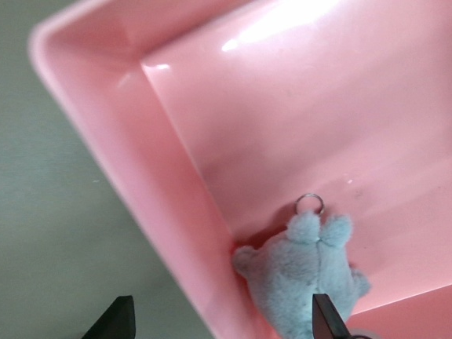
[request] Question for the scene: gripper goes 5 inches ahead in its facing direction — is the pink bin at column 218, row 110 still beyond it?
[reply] nope
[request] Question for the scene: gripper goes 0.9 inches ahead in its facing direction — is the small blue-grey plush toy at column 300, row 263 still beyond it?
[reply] yep
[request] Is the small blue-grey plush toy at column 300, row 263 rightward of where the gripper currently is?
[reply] yep
